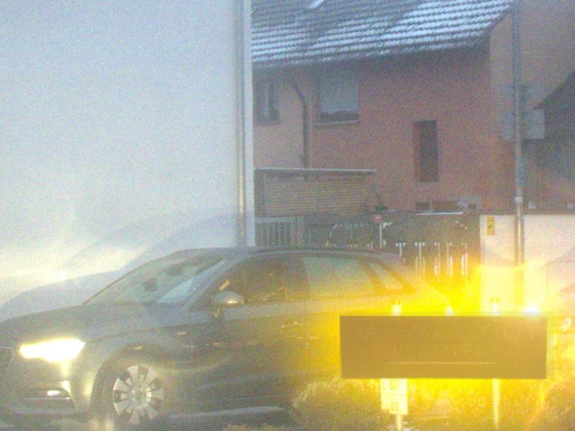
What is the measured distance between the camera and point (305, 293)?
16205 mm

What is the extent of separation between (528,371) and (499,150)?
35056mm

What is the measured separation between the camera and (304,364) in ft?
42.9

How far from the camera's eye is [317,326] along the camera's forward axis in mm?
13121

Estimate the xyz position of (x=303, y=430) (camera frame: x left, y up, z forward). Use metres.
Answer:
(-0.10, -1.36, 13.17)

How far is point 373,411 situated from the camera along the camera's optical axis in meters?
13.0

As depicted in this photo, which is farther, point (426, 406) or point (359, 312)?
point (426, 406)

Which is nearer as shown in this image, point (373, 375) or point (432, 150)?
point (373, 375)

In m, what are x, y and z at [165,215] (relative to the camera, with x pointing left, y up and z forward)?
(1.47, 0.00, 24.94)

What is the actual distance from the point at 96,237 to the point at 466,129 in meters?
25.4

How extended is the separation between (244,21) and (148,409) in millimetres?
11353

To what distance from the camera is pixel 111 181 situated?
2448cm

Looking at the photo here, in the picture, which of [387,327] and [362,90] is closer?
[387,327]

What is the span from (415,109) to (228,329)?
35252mm

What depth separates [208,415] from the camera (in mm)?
13200

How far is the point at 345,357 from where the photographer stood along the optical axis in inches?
513

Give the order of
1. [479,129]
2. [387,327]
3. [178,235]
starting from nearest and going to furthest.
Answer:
[387,327]
[178,235]
[479,129]

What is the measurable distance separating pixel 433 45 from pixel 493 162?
3.28 m

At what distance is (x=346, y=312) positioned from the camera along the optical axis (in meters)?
13.3

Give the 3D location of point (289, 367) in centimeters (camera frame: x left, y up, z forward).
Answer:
(-1, -96, 1311)

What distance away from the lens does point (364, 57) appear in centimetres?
5142

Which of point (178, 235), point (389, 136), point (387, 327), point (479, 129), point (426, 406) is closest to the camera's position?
point (387, 327)

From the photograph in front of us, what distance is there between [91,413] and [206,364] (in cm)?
208
